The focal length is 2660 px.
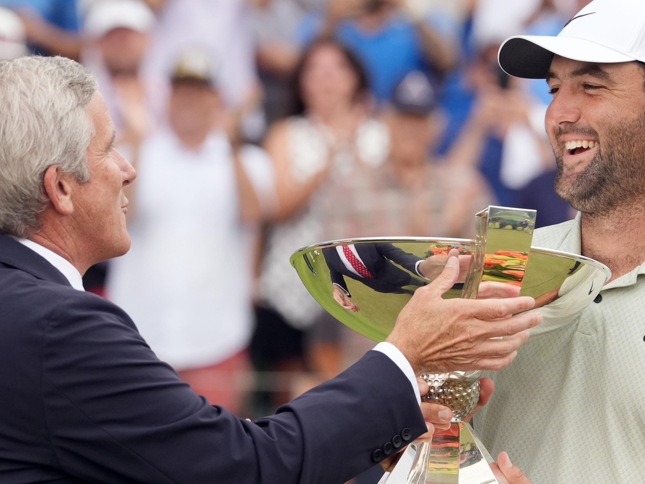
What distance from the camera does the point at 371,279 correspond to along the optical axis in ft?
15.0

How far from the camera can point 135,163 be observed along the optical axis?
12.4 m

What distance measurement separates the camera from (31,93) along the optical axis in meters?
4.65

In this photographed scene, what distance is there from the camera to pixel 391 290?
15.2 ft

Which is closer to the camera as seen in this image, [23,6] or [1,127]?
[1,127]

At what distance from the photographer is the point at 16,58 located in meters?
4.73

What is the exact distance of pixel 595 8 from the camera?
519 centimetres

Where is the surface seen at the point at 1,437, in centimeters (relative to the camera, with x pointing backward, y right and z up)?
(-441, -53, -32)

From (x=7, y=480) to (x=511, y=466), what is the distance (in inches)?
36.1

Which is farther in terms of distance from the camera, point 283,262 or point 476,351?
point 283,262

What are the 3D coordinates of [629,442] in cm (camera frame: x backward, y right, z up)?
(-489, 57, -37)

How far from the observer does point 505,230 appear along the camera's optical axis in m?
4.13

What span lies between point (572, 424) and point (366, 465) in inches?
24.4

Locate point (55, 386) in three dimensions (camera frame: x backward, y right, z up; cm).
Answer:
(-436, -44, -24)

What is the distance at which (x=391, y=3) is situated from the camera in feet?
46.6

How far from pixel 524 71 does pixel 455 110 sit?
8582 millimetres

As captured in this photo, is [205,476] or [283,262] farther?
[283,262]

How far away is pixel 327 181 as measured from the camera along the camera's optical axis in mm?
12602

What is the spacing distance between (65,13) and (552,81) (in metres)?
8.83

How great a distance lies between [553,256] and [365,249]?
332 mm

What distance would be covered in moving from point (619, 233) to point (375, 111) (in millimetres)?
8094
